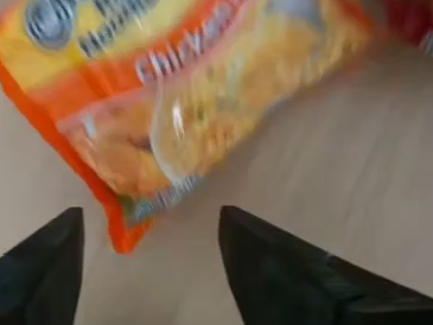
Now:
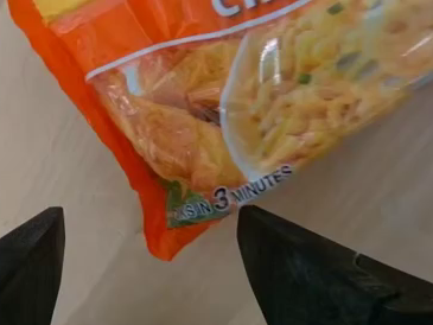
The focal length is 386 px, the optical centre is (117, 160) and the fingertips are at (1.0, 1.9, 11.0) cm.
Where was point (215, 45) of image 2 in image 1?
[141, 100]
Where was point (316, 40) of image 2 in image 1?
[203, 92]
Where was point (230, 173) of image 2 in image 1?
[162, 182]
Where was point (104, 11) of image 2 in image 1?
[66, 83]
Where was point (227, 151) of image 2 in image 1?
[158, 167]
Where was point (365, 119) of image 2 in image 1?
[238, 137]
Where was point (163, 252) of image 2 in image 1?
[124, 248]
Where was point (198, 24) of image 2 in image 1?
[130, 87]
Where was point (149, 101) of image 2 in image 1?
[103, 140]
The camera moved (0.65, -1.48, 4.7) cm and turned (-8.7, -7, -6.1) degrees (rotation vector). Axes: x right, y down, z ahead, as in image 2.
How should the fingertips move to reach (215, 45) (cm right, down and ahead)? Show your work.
Same point in image 1: (141, 100)
Lens distortion: small, but the shift is too small to rely on once the turn is undone
Depth by eye ≈ 9.8 cm
Right of the camera = (x - centre x) * depth / focal length = (215 - 117) * 9.8 / 386 = 2.5 cm
Down from the camera = (y - centre y) * depth / focal length = (45 - 160) * 9.8 / 386 = -2.9 cm
From the fingertips = (right, down, depth) - fingertips = (2.5, -2.9, 9.8) - (1.0, 1.9, 11.0) = (1.5, -4.8, -1.2) cm
Would closing now pinch that exact spot? no
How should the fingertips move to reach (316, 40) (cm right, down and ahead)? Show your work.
Same point in image 1: (203, 92)
Lens distortion: small
Without the rotation = (203, 92) rotated by (8.7, 7, 6.1) degrees = (269, 39)
Disparity in x = 269 - 316 = -47 px
Pixels from centre = 269 - 117 = 152 px
Depth = (focal length * move right - pixels from centre * move ahead) / disparity = (386 * 0.65 - 152 * 4.7) / (-47) = (250.9 - 714.4) / (-47) = -463.5 / (-47) = 9.9 cm
Right of the camera = (x - centre x) * depth / focal length = (316 - 117) * 9.9 / 386 = 5.1 cm
Down from the camera = (y - centre y) * depth / focal length = (40 - 160) * 9.9 / 386 = -3.1 cm
From the fingertips = (right, down, depth) - fingertips = (5.1, -3.1, 9.9) - (1.0, 1.9, 11.0) = (4.1, -5.0, -1.1) cm
Would closing now pinch that exact spot? no
